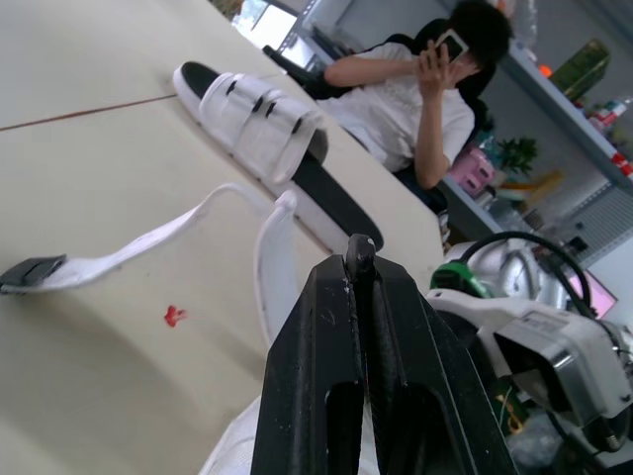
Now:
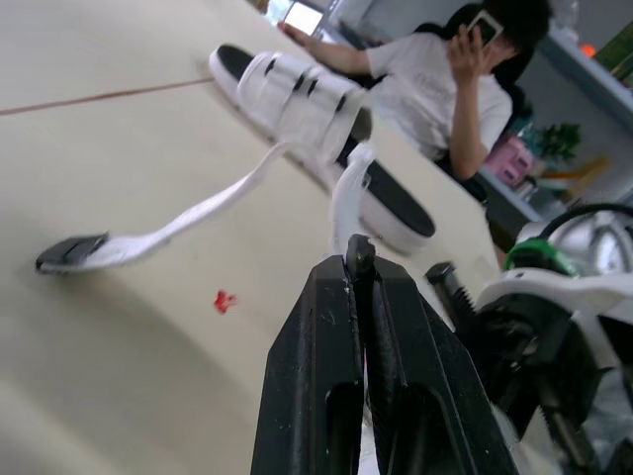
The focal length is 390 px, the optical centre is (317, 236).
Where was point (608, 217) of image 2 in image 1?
[518, 243]
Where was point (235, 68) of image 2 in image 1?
[199, 86]
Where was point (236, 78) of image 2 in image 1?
[199, 97]
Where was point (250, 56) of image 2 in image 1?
[214, 74]
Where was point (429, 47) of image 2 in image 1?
[399, 59]
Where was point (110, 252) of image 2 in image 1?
[67, 274]
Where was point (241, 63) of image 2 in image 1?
[205, 81]
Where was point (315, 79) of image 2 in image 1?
[273, 102]
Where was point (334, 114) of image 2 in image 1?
[290, 135]
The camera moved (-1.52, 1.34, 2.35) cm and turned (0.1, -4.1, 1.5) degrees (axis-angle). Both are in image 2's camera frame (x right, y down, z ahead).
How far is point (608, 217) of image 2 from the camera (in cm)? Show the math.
Same point in image 1: (518, 243)
Lens distortion: small
Without the rotation = (518, 243) rotated by (-0.1, 4.1, -1.5) degrees = (555, 238)
Parallax in x = 555 - 608 = -53 px
Pixels from centre = 555 - 317 = 238 px
Depth = (focal length * move right - pixels from centre * move ahead) / parallax = (390 * (-1.52) - 238 * 2.35) / (-53) = (-592.8 - 559.3) / (-53) = -1152.1 / (-53) = 21.7 cm
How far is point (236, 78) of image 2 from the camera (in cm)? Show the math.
Same point in image 1: (199, 97)
Lens distortion: small
Without the rotation = (199, 97) rotated by (-0.1, 4.1, -1.5) degrees = (225, 103)
Parallax in y = 103 - 78 = 25 px
Pixels from centre = 103 - 236 = -133 px
Depth = (focal length * move down - pixels from centre * move ahead) / parallax = (390 * 1.34 - (-133) * 2.35) / 25 = (522.6 - (-312.55)) / 25 = 835.15 / 25 = 33.4 cm
